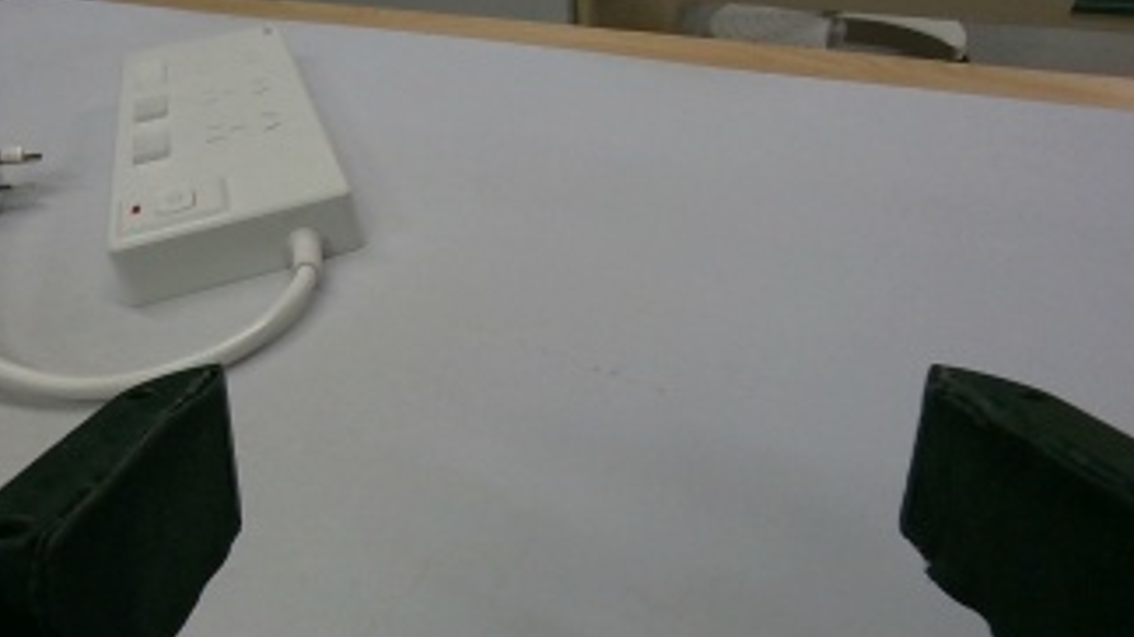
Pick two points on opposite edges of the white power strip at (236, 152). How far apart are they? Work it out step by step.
True span ≈ 8.3 cm
Edges: (114, 184), (324, 130)
Apparent span = sqrt((324 - 114)^2 + (184 - 130)^2) = 217 px
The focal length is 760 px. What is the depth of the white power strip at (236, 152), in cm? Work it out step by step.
Depth = focal length * true span / apparent span = 760 * 8.3 / 217 = 29.1 cm
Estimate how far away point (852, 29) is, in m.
1.661
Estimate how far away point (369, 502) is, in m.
0.194
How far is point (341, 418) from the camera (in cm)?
21.8
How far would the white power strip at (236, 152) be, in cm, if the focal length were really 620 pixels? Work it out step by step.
Depth = focal length * true span / apparent span = 620 * 8.3 / 217 = 23.7 cm
